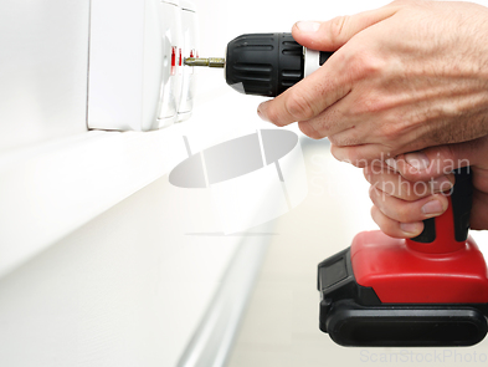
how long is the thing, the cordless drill approx. 26.9 cm
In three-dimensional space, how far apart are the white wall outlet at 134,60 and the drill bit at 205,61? approx. 5.1 cm
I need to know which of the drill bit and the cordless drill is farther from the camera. the cordless drill
